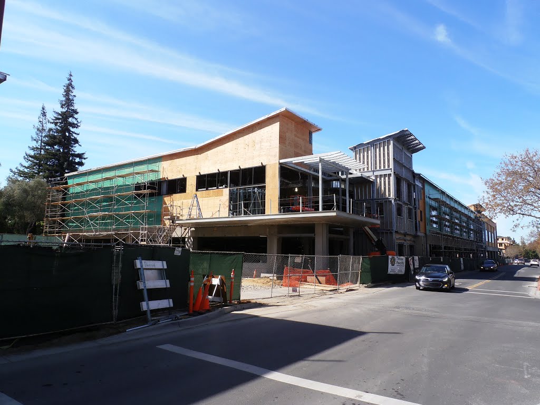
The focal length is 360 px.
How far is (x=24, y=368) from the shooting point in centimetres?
595

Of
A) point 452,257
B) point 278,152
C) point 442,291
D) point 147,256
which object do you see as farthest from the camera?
point 452,257

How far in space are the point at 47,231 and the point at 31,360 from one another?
134 feet

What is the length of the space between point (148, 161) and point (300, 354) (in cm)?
3172

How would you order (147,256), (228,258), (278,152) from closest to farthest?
(147,256) < (228,258) < (278,152)

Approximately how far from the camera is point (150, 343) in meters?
7.78

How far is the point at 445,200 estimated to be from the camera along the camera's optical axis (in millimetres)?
54281

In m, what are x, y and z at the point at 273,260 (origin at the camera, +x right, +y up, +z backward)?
(0.25, -3.74, -23.30)

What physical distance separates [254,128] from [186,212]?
9726mm

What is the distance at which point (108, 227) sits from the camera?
3622cm

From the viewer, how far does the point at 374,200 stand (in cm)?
3400

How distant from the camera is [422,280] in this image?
19734 mm

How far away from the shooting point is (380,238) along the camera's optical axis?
31.4 m

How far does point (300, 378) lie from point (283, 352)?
1.54 metres

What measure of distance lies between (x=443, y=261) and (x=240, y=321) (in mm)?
32055

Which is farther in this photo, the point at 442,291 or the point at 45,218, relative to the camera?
the point at 45,218

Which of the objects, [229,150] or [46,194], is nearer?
[229,150]

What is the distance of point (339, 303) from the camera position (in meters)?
14.6

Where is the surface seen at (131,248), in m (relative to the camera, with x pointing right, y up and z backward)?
(-3.67, -1.21, -9.60)

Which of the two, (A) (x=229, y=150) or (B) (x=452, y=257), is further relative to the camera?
(B) (x=452, y=257)

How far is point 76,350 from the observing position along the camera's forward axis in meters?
7.13

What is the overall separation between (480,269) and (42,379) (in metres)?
52.8

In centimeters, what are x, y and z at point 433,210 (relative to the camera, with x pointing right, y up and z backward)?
(2125, -100, -4731)
